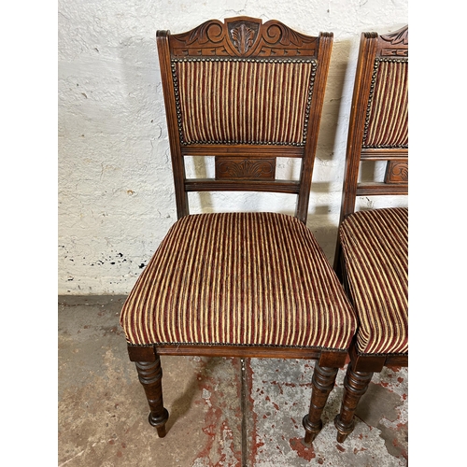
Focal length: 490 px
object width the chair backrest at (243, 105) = 397 millimetres
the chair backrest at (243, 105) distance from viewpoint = 1139 millimetres
